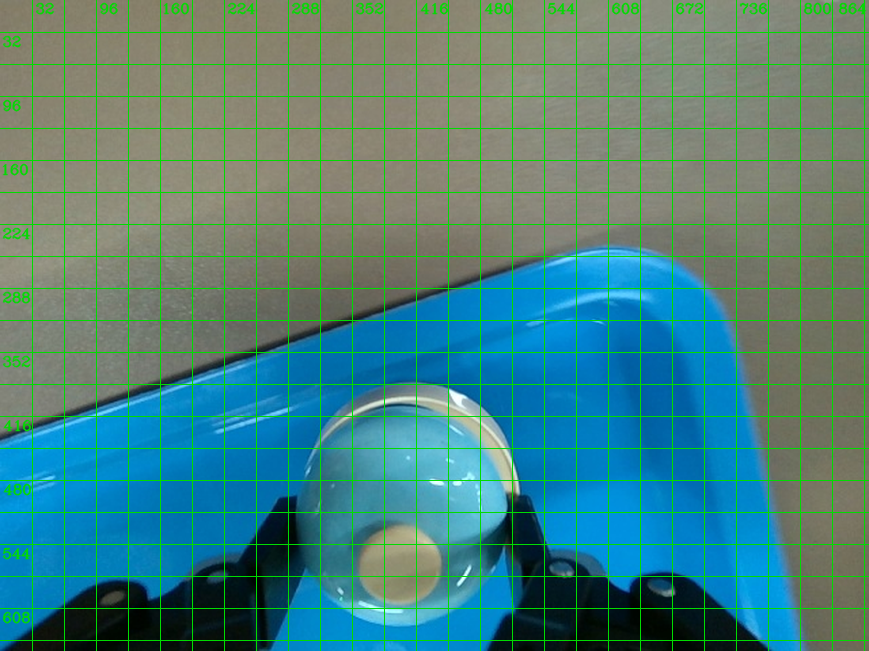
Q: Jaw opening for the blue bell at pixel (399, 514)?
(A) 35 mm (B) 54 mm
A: B
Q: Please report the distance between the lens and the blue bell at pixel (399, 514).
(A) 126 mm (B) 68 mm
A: A
